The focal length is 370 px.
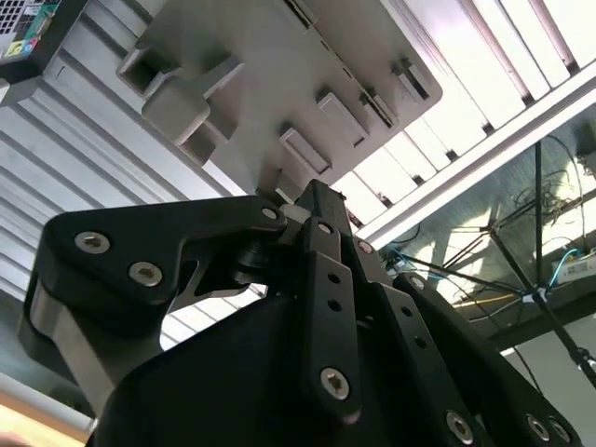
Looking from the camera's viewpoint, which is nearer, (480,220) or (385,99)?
(385,99)

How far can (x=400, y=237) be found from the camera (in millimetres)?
1400

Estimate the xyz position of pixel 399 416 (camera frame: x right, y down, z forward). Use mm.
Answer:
(20, 39, 72)

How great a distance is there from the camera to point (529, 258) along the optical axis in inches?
55.59

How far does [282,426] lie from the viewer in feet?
0.204

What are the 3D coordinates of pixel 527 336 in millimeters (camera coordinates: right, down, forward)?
(945, 475, 1495)

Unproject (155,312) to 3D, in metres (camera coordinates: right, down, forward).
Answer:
(-0.028, 0.018, 0.072)

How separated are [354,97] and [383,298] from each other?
26.7 centimetres

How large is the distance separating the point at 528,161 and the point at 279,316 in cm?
139.1

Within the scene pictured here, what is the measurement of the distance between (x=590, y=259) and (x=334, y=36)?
5.101 ft

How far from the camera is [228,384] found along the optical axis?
6.5 cm

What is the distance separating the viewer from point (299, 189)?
0.376 m

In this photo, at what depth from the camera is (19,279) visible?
47.6cm

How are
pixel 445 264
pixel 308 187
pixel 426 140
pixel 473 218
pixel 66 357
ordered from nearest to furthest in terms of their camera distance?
pixel 66 357 → pixel 308 187 → pixel 426 140 → pixel 473 218 → pixel 445 264

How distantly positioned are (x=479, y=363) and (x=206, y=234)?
79 mm

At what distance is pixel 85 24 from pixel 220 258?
31.8 cm

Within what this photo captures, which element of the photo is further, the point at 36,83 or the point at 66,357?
the point at 36,83

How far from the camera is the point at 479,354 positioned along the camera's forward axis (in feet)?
0.320

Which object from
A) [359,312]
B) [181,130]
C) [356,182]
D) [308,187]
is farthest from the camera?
[356,182]

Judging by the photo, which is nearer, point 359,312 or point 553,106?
point 359,312

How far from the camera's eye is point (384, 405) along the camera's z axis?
0.073m

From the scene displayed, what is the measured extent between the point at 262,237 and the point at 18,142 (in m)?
0.393

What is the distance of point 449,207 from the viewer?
1327mm
